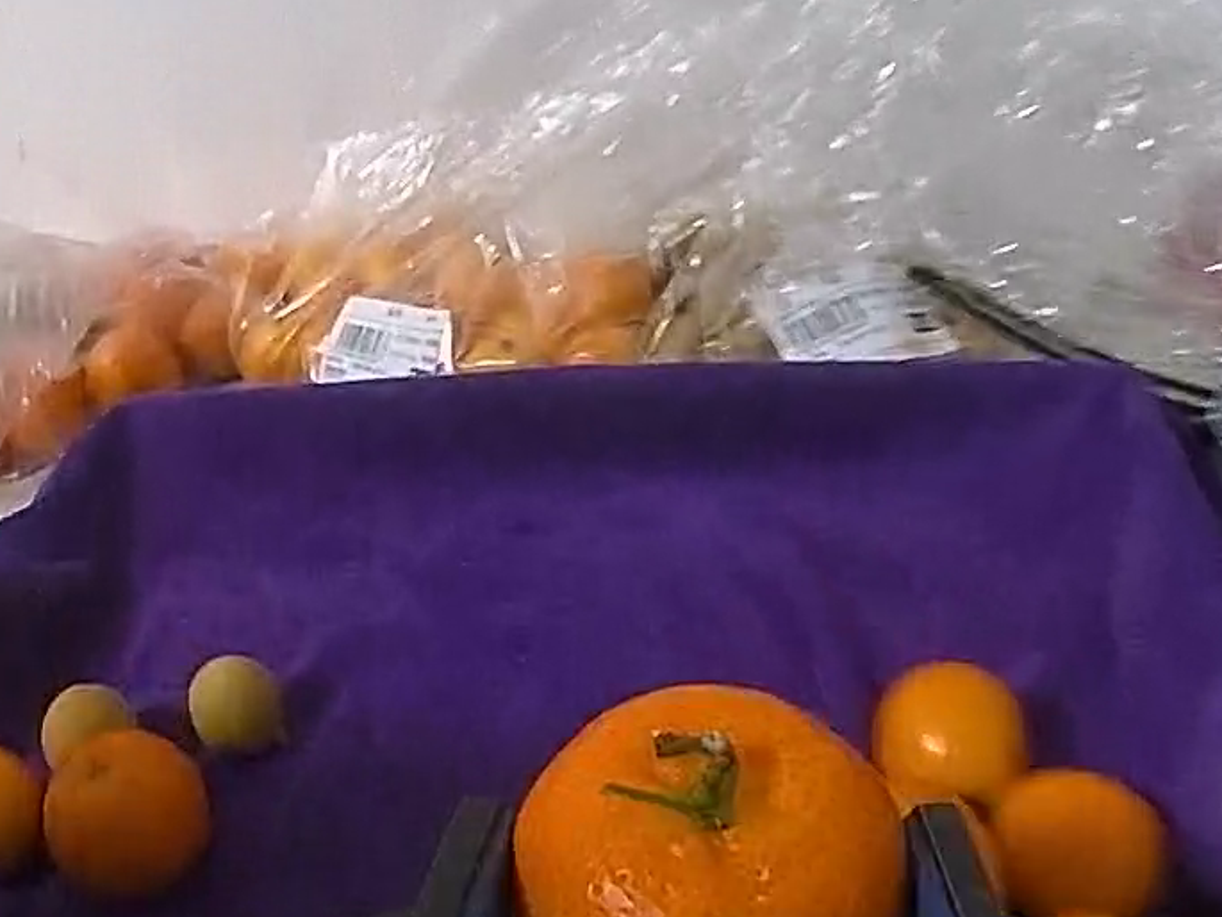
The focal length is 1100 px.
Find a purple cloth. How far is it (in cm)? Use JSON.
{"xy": [454, 566], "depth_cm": 30.3}
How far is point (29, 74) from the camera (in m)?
0.42
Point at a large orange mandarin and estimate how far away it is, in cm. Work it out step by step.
Position in the image: (710, 855)
Edges: (518, 888), (905, 888)
Size in pixels = 905 - 518 = 387 px
Real size ≈ 3.9 cm
Distance = focal length * real size / size in pixels = 1100 * 3.9 / 387 = 11.1 cm
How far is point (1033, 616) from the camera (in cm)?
26.1
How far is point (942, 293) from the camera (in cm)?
32.5
